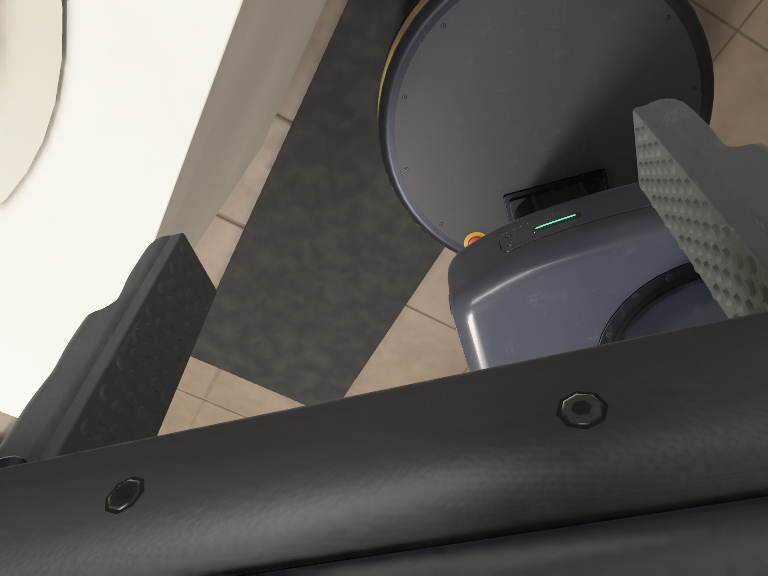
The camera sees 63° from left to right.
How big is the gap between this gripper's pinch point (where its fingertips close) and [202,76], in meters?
0.311

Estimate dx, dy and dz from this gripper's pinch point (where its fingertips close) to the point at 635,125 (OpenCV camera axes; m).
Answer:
(0.051, -0.016, -0.016)

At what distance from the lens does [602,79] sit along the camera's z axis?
1.052 meters

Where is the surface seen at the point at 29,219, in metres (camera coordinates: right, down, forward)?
(-0.272, -0.052, 0.480)

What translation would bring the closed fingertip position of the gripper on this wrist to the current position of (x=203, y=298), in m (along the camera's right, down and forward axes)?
(-0.051, 0.022, 0.007)

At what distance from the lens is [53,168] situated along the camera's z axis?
1.495ft

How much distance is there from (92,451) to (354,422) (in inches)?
1.39

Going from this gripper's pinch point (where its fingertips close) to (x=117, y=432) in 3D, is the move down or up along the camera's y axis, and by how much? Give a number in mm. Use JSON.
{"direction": "down", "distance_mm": 46}

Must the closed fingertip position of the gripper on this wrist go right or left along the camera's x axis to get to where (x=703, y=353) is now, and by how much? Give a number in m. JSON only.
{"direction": "right", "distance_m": 0.027}

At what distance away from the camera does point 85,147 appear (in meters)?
0.445

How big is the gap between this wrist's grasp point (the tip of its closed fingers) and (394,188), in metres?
1.032

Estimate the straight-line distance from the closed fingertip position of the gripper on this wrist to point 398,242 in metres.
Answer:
1.370

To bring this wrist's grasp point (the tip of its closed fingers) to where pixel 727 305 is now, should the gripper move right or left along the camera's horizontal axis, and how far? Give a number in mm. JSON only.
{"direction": "right", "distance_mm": 53}

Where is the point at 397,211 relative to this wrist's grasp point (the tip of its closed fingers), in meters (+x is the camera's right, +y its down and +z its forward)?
(0.027, -0.161, 1.323)

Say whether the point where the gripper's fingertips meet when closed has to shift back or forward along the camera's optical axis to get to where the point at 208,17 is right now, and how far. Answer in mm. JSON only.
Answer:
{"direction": "forward", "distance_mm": 238}

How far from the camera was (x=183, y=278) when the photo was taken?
15.3 cm

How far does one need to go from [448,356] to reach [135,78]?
4.533 feet

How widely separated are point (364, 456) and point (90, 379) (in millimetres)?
75

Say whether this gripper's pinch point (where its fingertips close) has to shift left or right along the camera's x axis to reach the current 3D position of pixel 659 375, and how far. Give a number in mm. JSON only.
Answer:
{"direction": "right", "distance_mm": 22}

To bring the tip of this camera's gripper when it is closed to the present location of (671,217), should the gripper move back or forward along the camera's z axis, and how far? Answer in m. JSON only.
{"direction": "back", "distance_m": 0.029}
